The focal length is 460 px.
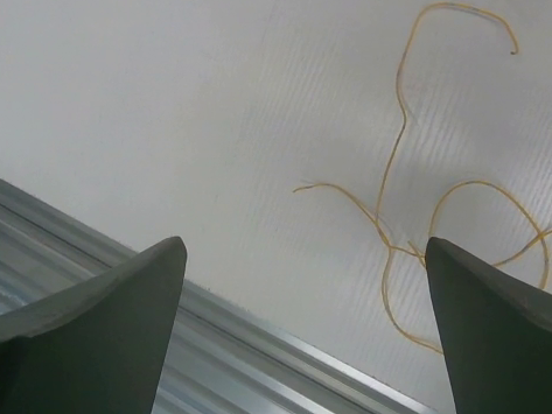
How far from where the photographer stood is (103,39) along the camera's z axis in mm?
379

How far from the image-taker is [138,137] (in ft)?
1.236

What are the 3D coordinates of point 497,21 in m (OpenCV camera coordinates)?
(0.132, -0.110, 0.259)

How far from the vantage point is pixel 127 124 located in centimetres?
37.9

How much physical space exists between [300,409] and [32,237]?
0.293 m

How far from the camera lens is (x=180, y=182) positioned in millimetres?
366

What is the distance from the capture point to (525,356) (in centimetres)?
8.0

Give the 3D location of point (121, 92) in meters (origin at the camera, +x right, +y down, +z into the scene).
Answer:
(-0.125, -0.093, 0.377)

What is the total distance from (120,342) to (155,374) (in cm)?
2.9

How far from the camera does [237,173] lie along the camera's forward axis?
1.128 ft

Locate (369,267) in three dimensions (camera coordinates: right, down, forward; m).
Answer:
(0.065, 0.042, 0.312)

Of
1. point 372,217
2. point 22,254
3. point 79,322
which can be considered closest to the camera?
point 79,322

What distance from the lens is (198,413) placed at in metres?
0.386

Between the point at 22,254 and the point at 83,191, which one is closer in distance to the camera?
the point at 83,191

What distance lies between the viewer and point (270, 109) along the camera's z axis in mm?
326

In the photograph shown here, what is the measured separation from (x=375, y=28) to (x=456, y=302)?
22.2 centimetres

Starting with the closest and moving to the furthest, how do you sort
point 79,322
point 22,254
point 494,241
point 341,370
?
point 79,322 < point 494,241 < point 341,370 < point 22,254

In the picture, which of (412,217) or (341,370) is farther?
(341,370)

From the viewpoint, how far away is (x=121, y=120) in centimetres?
38.1

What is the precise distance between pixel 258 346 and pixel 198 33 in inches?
9.60

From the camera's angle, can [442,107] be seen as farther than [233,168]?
No

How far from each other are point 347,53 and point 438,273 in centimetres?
20.4

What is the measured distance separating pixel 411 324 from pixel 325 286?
6.5 cm
